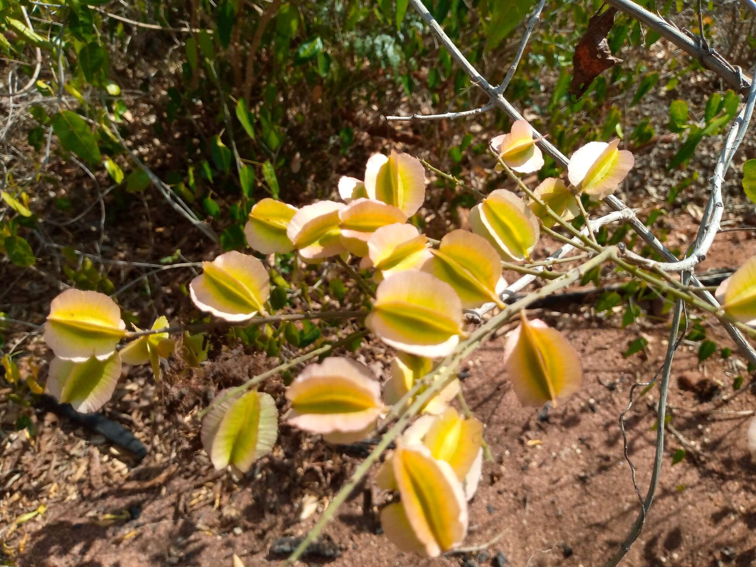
Distance, the surface at [335, 404] to the thin green stem at [250, 322]? No need to be exact. roughly 4 centimetres
Distance, the surface at [442, 297] to the surface at [552, 344]? No need to be exact. roughly 3 centimetres
what depth is the thin green stem at [250, 322] at
No need to be exact. Roughly 19 centimetres from the viewpoint.
Tell me the distance from the viewpoint to the surface at [442, 297]. No need to be exact. I'd say 17 centimetres.
How far off is the surface at [335, 404] from whoever took this picture? No need to be exact. Close to 16 centimetres.
